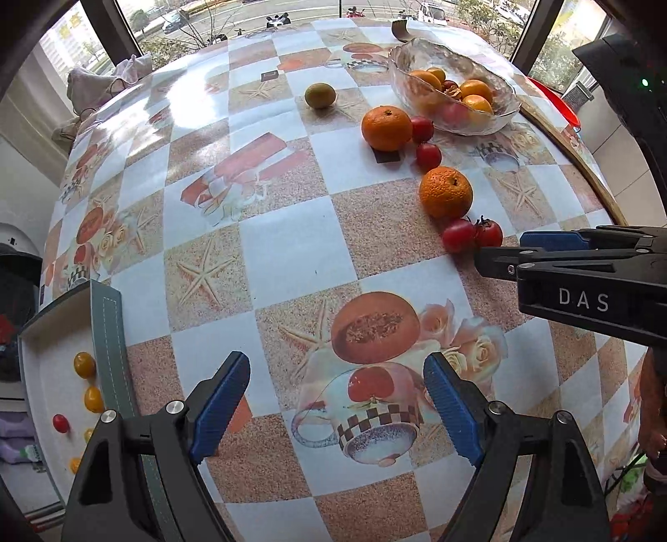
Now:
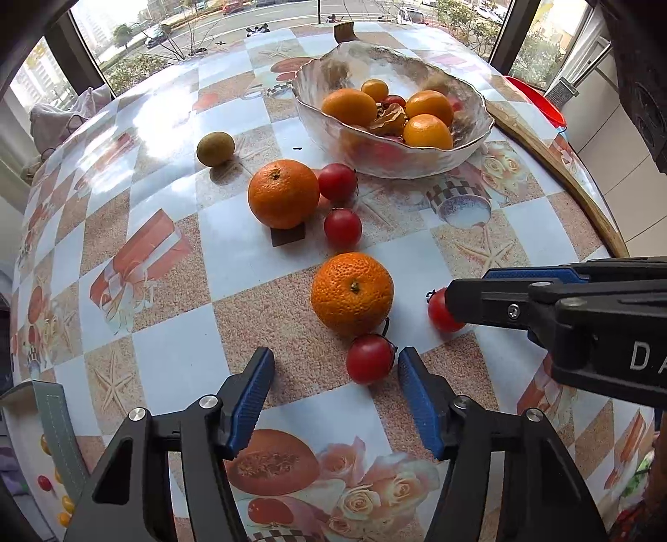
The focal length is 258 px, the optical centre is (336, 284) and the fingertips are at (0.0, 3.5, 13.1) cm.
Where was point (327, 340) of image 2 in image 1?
[423, 224]
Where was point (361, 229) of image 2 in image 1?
[441, 159]
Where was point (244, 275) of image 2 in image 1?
[356, 179]
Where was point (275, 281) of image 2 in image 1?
[382, 184]
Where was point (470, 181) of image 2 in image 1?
[504, 145]
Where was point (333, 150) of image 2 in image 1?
[417, 108]
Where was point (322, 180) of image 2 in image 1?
[414, 124]
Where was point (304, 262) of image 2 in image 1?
[401, 175]
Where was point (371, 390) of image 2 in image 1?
[456, 263]
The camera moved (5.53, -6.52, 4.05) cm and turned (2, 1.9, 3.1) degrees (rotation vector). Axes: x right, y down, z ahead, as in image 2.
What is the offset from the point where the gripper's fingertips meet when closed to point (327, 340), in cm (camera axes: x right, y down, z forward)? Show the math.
Same point in image 1: (423, 224)
Lens distortion: small
With the camera's turn undone = (423, 224) rotated by (-2, -1.9, -3.1) degrees = (410, 230)
Disparity in y = 230 - 340 = -110 px
Pixels from centre = 230 - 284 = -54 px
Depth = (focal length * move down - pixels from centre * move ahead) / disparity = (258 * (-6.52) - (-54) * 4.05) / (-110) = (-1682.16 - (-218.7)) / (-110) = -1463.46 / (-110) = 13.3 cm
Right of the camera = (x - centre x) * depth / focal length = (327 - 336) * 13.3 / 258 = -0.5 cm
Down from the camera = (y - centre y) * depth / focal length = (340 - 284) * 13.3 / 258 = 2.9 cm
Offset = (right, down, depth) - fingertips = (-0.5, 2.9, 13.3) - (0.0, 3.5, 13.1) = (-0.5, -0.6, 0.2) cm
Between the fingers? yes
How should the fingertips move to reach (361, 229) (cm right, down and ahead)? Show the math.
Same point in image 1: (441, 159)
Lens distortion: too large to triangulate
Depth ≈ 13.1 cm
Right of the camera = (x - centre x) * depth / focal length = (361 - 336) * 13.1 / 258 = 1.3 cm
Down from the camera = (y - centre y) * depth / focal length = (229 - 284) * 13.1 / 258 = -2.8 cm
Offset = (right, down, depth) - fingertips = (1.3, -2.8, 13.1) - (0.0, 3.5, 13.1) = (1.3, -6.3, 0.0) cm
Between the fingers? no
